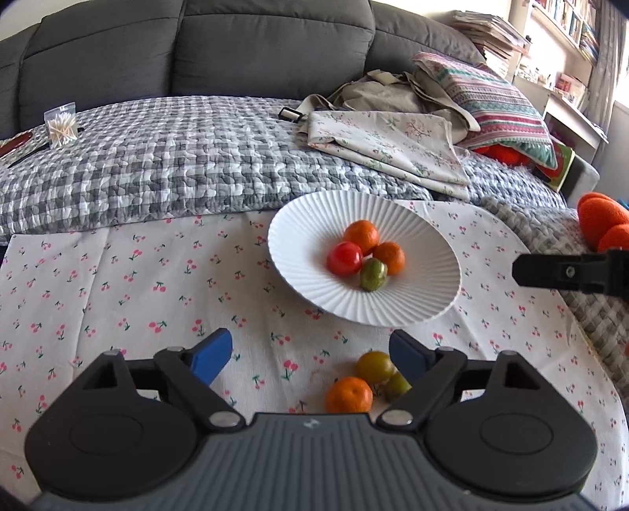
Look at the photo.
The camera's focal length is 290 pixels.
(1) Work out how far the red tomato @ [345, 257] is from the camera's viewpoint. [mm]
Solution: about 301 millimeters
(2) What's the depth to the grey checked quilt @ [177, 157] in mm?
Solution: about 359 millimeters
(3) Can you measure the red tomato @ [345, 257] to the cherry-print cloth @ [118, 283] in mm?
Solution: about 248 millimeters
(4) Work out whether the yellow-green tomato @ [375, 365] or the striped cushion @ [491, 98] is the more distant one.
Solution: the striped cushion
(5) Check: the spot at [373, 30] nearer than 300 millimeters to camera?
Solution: no
